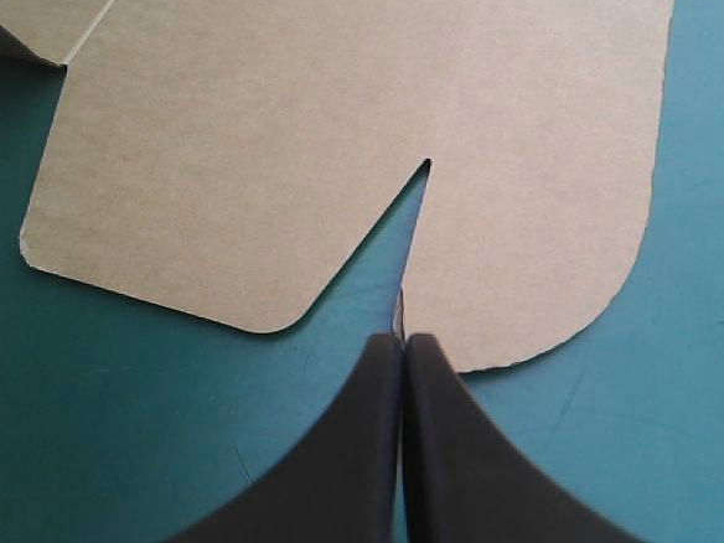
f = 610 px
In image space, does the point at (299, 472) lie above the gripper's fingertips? no
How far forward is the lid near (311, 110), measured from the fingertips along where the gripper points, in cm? approx. 17.8 cm
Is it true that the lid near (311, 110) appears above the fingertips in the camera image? yes
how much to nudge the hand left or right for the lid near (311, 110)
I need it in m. left 0.040 m
